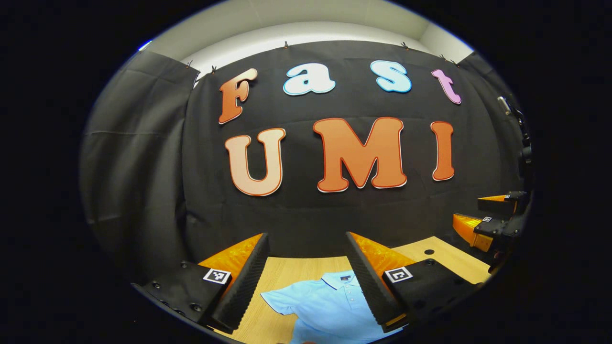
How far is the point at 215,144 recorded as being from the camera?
669 mm

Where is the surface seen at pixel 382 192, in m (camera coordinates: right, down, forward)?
(0.330, 0.085, 0.588)

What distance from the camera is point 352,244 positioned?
0.123 meters

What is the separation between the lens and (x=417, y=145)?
54.6 centimetres

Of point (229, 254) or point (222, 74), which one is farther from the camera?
point (222, 74)

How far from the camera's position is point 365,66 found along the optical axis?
55.4 centimetres

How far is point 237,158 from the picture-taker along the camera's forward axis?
651 millimetres

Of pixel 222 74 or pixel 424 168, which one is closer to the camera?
pixel 424 168

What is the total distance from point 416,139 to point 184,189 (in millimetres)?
1229

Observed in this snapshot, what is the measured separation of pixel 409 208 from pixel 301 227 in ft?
1.694

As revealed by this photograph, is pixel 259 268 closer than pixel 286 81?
Yes

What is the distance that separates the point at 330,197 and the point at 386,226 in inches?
12.37

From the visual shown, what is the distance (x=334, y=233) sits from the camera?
25.17 inches

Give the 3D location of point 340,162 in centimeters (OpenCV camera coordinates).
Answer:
(13.9, -6.0, 59.8)

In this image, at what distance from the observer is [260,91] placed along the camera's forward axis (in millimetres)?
632

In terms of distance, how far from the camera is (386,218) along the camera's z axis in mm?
594

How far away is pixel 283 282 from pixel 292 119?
2.567ft
